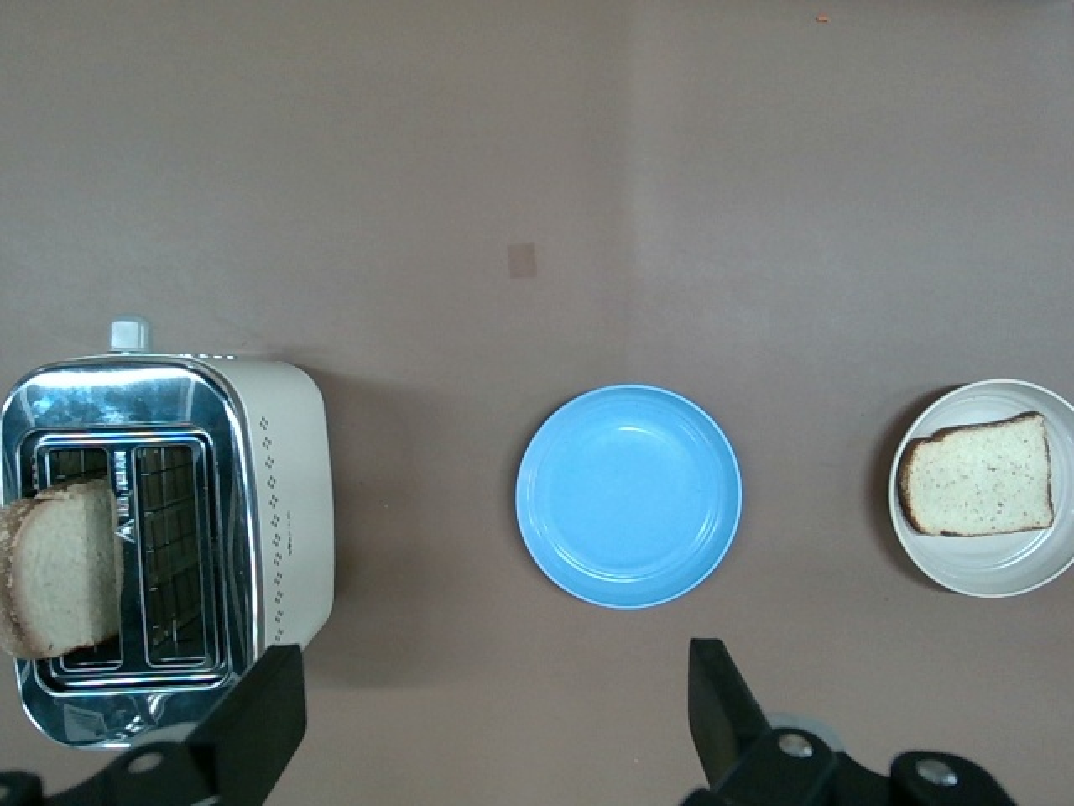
To reach the plate at x=628, y=494, which is stationary, would the toaster move closer to the camera or farther from the camera?
farther
On the image's horizontal axis, does the toaster fall left or right of the plate at x=628, y=494?
left
Is the plate at x=628, y=494 over 0.27 m wide? (Y/N)
N
